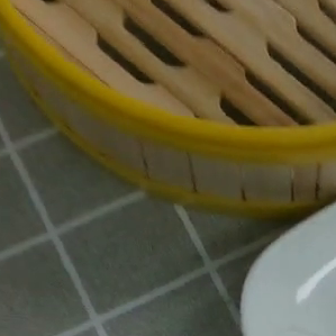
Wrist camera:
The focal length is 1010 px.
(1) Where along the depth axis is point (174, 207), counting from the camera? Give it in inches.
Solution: 16.7
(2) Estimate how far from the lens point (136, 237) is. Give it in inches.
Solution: 16.6
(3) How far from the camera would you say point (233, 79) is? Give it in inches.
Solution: 15.4
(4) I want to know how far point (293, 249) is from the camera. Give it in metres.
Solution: 0.388
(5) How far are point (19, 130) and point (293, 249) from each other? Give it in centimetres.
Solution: 13.0
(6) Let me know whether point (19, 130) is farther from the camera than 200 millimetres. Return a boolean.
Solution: true
